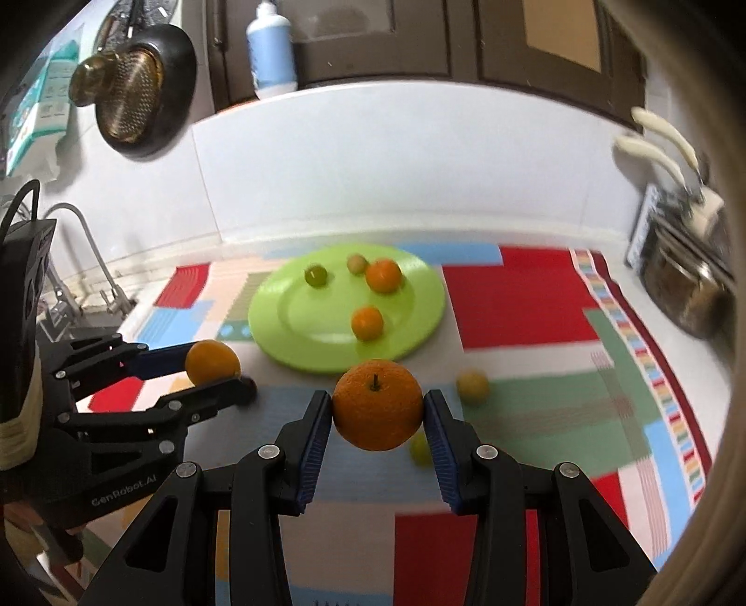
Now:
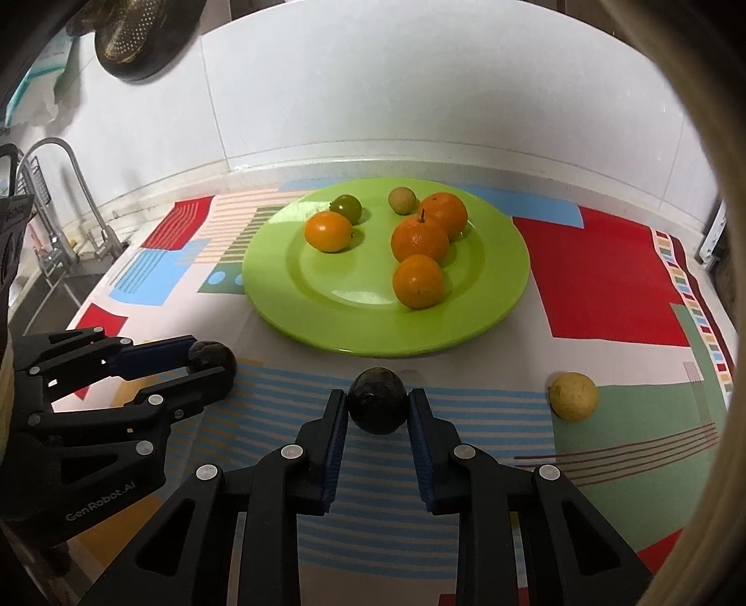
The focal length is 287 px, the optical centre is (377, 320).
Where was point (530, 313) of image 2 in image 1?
[448, 335]
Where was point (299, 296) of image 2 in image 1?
[290, 339]
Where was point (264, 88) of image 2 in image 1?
[246, 175]
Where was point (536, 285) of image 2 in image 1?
[455, 315]
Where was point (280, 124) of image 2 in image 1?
[261, 205]
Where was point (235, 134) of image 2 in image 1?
[225, 212]
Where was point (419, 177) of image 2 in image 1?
[369, 243]
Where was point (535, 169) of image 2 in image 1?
[460, 222]
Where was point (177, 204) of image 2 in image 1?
[179, 268]
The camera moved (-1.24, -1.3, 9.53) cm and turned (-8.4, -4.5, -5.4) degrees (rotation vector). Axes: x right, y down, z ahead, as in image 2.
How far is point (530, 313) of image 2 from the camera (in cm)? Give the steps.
Same point in image 1: (448, 335)
Lens distortion: too large to triangulate
Estimated depth ≈ 17.6 cm
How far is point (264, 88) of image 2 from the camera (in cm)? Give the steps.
Same point in image 1: (246, 175)
Lens distortion: too large to triangulate
Estimated depth ≈ 21.7 cm
